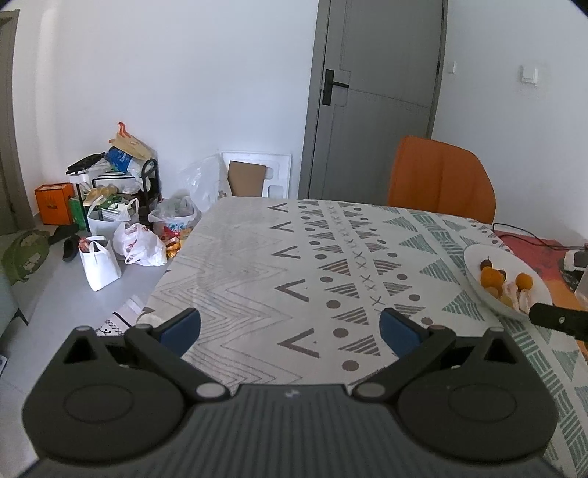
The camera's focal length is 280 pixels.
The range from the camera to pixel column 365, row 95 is 1.52 metres.
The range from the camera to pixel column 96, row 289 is 1.23 metres.
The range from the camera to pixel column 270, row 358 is 0.27 metres.
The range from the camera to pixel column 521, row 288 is 0.37 metres.
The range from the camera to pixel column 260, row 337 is 0.29 metres.
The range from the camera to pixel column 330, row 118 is 1.60 metres.
